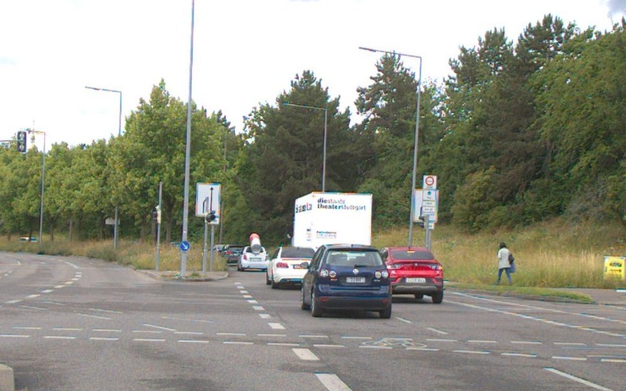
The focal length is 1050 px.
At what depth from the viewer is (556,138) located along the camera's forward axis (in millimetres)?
69919

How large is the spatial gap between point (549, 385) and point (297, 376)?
2809 mm

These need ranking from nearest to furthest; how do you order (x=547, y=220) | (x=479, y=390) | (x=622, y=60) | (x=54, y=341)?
(x=479, y=390)
(x=54, y=341)
(x=622, y=60)
(x=547, y=220)

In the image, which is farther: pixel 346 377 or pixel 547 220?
pixel 547 220

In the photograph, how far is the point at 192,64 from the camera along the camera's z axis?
4287cm

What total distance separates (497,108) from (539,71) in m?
4.35

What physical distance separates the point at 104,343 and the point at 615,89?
151 ft

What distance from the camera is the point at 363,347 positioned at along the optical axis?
15664mm

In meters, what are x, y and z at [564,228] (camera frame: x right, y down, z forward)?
(15.34, 1.92, 65.55)

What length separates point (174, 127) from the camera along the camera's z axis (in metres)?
61.5

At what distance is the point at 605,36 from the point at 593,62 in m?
9.34

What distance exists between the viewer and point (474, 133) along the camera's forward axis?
7735 centimetres

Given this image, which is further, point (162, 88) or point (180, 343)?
point (162, 88)

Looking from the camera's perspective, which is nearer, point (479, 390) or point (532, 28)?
point (479, 390)

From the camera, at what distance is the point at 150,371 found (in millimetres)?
11947

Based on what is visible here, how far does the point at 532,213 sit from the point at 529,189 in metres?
3.63

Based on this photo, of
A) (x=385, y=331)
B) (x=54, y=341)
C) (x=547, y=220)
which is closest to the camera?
(x=54, y=341)

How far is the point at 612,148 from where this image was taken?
68.3 metres

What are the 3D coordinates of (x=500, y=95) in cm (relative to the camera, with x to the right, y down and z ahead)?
(1291, -661, 7428)

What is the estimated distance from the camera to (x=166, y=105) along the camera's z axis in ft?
207

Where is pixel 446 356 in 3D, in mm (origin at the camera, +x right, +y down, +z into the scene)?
(1850, 2130, 14664)

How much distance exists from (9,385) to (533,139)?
6430 cm

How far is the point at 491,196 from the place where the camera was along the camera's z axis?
71507mm
